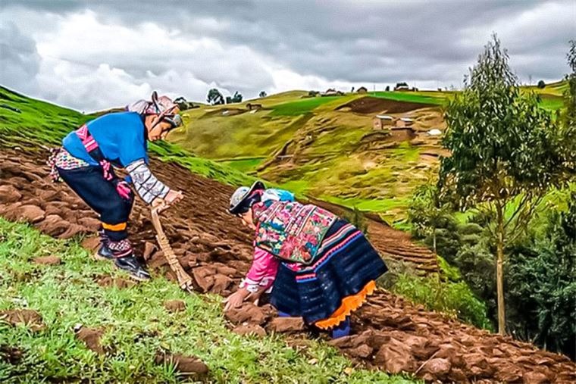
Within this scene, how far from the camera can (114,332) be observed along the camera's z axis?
230cm

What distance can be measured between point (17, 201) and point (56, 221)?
1.35 feet

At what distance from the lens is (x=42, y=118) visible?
5.86m

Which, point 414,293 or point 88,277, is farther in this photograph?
point 414,293

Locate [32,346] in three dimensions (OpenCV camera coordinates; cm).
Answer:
(-82, 50, 208)

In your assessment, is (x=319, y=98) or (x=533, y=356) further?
(x=319, y=98)

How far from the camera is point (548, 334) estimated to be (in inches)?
329

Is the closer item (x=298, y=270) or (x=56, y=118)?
(x=298, y=270)

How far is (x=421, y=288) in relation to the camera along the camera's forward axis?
6566 mm

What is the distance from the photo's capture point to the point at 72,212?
12.6 feet

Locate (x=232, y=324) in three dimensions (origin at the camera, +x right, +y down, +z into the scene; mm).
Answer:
(-246, 587, 2859)

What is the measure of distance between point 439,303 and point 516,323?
8.61 ft

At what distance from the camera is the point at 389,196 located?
7484 millimetres

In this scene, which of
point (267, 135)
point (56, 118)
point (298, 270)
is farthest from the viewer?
point (267, 135)

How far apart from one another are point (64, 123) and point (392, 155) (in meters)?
3.62

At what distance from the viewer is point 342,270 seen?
9.36 ft

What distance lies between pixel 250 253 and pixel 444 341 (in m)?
1.50

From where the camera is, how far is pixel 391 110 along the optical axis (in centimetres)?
762

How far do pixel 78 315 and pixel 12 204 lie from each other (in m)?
1.64

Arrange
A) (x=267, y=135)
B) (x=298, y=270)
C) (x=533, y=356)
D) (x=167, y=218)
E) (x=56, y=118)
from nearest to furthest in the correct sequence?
(x=298, y=270) → (x=533, y=356) → (x=167, y=218) → (x=56, y=118) → (x=267, y=135)

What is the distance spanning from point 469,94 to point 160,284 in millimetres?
4818

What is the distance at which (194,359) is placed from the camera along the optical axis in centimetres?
222

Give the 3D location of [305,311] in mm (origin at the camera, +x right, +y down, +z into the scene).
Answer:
(79, 533, 2877)
